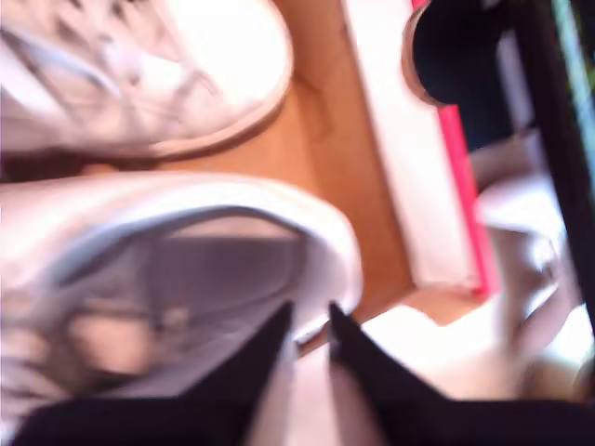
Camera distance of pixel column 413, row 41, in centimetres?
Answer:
Roughly 18.2 centimetres
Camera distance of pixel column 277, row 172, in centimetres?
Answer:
Roughly 26.0 centimetres
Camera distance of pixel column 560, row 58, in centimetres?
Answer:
Roughly 19.6 centimetres
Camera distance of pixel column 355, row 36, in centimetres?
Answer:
Roughly 19.9 centimetres
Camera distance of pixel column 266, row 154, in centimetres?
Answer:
Roughly 25.6 centimetres
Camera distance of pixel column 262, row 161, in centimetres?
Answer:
Roughly 25.5 centimetres
